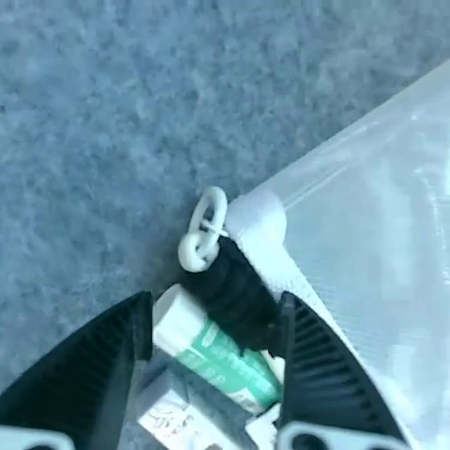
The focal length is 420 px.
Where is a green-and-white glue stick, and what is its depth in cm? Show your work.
Position in the image: (186, 333)
Endpoints: (198, 374), (229, 337)
Apparent size = sqrt((229 - 198)^2 + (374 - 337)^2) = 48 px
True size: about 1.6 cm
Distance from the camera = focal length * true size / apparent size = 420 * 1.6 / 48 = 14.0 cm
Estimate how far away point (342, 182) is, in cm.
14.3
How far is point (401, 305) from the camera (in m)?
0.153
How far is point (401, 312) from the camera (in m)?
0.153
